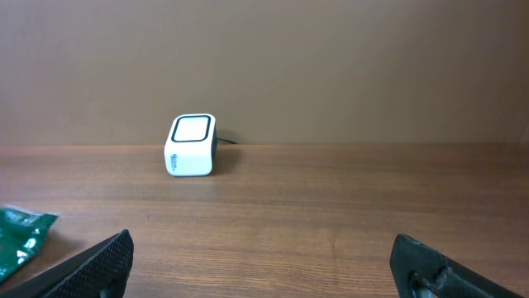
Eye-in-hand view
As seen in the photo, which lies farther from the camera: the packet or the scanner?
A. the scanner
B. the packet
A. the scanner
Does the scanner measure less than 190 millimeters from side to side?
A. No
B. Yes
B. Yes
